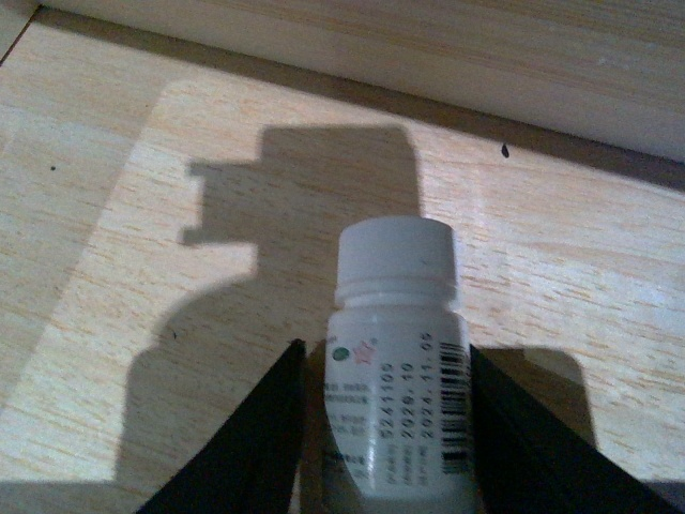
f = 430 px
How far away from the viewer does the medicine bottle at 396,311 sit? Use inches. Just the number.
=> 3.3
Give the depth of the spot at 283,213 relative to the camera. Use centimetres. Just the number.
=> 11.5
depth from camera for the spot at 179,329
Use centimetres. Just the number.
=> 10.6
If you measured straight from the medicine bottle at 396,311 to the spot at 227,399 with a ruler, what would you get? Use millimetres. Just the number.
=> 48
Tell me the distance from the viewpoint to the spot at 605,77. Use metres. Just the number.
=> 0.094
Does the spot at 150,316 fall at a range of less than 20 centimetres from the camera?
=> yep
